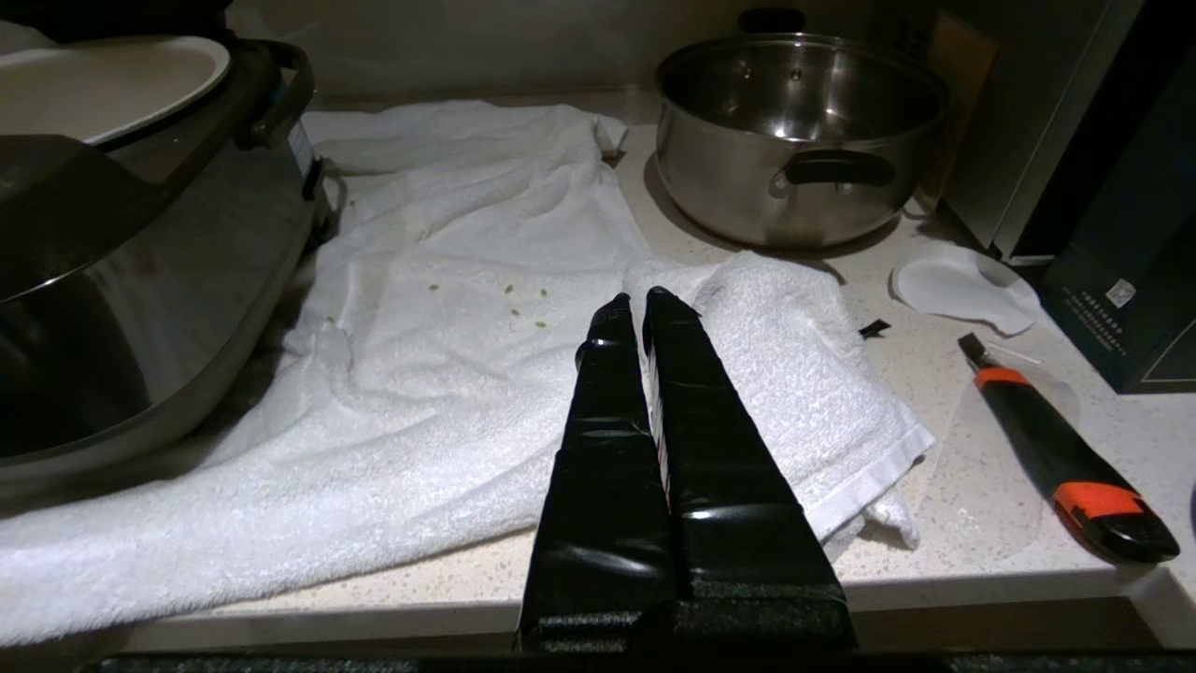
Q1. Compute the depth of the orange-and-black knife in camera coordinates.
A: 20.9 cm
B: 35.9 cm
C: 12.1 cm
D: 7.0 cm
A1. B

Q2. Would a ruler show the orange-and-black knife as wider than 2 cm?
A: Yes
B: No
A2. A

